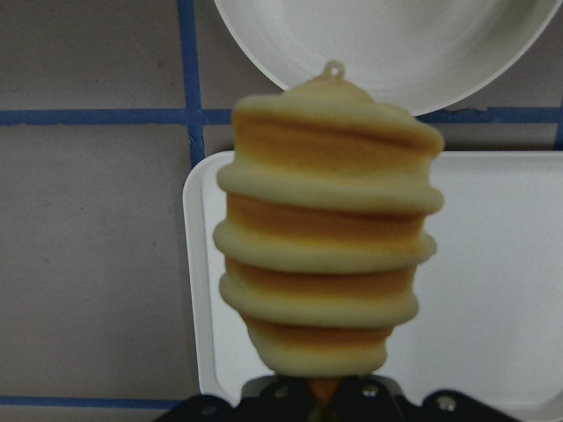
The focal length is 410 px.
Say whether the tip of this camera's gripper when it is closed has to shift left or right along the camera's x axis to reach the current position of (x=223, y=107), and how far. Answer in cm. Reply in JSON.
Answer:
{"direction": "left", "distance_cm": 5.1}

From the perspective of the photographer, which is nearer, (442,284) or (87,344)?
(442,284)

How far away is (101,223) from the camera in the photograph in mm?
294

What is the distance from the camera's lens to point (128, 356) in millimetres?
332

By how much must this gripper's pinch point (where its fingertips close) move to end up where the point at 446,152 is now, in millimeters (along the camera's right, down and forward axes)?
(89, -94, 94)

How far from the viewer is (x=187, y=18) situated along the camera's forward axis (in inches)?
9.74

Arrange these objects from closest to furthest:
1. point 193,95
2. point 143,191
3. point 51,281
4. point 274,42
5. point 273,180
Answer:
point 273,180 < point 274,42 < point 193,95 < point 143,191 < point 51,281

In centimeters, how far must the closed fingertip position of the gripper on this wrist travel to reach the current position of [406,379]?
20.5

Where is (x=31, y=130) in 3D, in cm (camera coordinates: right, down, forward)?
(-16.9, -5.4, 27.3)

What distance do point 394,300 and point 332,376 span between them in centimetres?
2.7

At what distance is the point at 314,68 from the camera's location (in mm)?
247

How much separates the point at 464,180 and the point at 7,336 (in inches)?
14.56

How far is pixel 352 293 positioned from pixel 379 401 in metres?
0.03

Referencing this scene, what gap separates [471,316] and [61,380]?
1.104 ft

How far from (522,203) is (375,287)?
8.78 inches

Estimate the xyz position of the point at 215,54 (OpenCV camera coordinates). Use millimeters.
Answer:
(-42, -97, 254)

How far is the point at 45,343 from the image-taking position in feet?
1.08

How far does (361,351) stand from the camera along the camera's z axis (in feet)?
0.36

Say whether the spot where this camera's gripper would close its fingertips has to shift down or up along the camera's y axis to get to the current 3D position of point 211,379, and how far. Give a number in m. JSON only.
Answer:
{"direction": "down", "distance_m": 0.079}

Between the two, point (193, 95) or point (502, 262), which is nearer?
point (193, 95)

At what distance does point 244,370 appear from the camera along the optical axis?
1.083ft

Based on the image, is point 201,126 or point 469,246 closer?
point 201,126

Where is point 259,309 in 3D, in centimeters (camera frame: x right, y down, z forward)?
(-0.6, 2.5, 10.5)

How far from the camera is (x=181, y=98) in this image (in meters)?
0.26

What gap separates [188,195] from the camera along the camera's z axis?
0.27m

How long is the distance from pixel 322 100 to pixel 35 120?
248 mm

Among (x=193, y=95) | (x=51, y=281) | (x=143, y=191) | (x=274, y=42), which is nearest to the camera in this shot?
(x=274, y=42)
